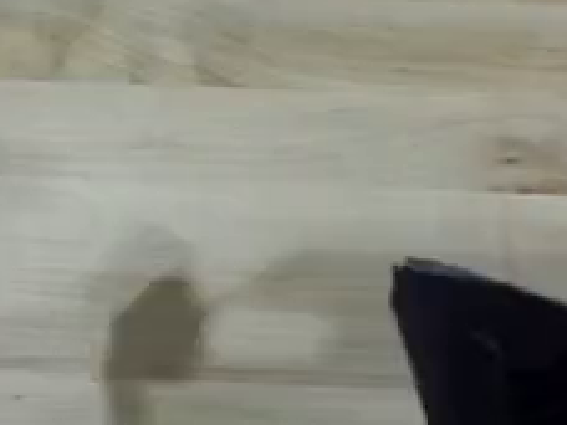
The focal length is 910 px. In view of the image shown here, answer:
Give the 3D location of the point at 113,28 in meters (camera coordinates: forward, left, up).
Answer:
(0.428, 0.081, 0.088)

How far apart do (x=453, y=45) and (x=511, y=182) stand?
0.227 feet

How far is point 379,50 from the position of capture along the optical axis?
43.6 centimetres

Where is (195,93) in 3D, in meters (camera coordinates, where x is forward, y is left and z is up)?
(0.427, 0.042, 0.056)

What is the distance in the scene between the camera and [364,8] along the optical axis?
1.437 ft

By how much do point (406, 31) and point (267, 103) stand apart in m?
0.074

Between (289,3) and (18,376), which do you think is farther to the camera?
(289,3)

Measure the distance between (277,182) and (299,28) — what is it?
75mm

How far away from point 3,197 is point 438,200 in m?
0.201

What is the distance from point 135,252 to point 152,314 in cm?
3.0

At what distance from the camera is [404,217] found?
426 millimetres

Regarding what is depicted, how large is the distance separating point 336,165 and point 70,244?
12.9 cm

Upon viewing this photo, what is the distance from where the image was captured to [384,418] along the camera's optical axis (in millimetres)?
414

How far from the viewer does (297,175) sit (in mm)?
425

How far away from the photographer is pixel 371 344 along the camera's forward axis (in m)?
0.417

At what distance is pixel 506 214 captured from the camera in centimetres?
43.0

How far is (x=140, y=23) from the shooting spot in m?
0.429

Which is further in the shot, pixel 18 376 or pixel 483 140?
pixel 483 140

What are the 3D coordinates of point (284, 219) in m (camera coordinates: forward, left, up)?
(0.422, 0.000, -0.004)

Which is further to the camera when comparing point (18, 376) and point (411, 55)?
point (411, 55)

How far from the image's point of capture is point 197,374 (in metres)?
0.410
